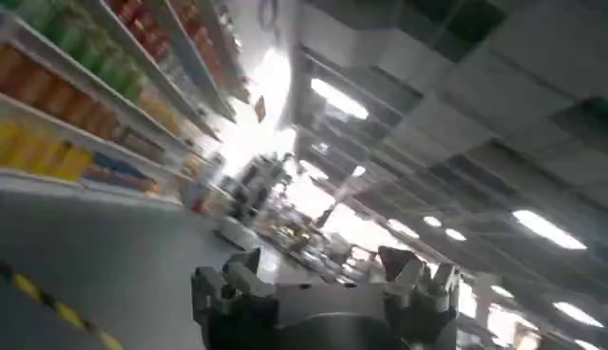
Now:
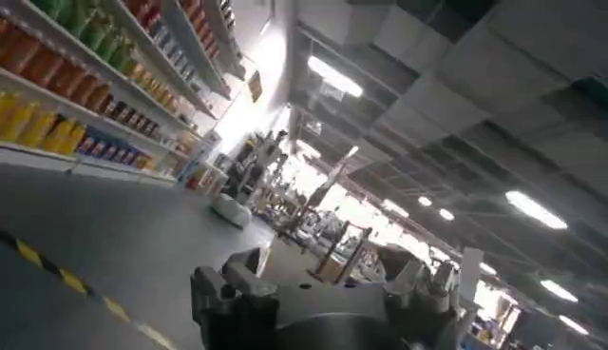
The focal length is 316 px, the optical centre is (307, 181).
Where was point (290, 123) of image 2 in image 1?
[295, 144]
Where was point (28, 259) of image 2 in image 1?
[23, 292]
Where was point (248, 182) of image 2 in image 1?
[253, 204]
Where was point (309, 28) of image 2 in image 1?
[313, 52]
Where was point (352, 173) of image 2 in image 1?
[358, 194]
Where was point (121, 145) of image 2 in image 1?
[126, 169]
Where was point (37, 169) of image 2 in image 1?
[42, 196]
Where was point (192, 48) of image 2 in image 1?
[197, 72]
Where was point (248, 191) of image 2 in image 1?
[253, 213]
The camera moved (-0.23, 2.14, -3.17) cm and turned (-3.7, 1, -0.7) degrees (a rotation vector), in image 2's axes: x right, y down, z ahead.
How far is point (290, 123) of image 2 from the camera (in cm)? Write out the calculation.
In image 1: (295, 144)
Lens distortion: small
Without the rotation = (295, 144) rotated by (3.7, -1, 0.7) degrees = (290, 123)
Disparity in x = 290 - 290 = 0 px, too small to triangulate
Depth ≈ 912.6 cm
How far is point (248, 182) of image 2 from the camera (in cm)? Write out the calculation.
In image 1: (253, 204)
Lens distortion: small
Without the rotation = (253, 204) rotated by (3.7, -1, 0.7) degrees = (247, 183)
Disparity in x = 247 - 248 = -1 px, too small to triangulate
Depth ≈ 523.5 cm
